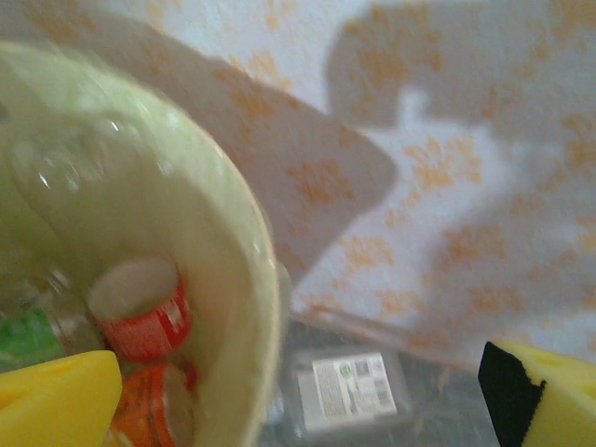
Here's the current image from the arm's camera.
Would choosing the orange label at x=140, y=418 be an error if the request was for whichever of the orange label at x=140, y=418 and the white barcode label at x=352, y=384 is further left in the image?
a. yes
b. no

b

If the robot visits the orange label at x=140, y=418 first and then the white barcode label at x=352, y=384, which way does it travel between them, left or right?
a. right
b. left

a

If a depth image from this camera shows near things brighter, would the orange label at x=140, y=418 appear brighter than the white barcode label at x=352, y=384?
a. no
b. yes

b

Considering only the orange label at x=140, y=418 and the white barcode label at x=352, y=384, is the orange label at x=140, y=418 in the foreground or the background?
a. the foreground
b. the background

a

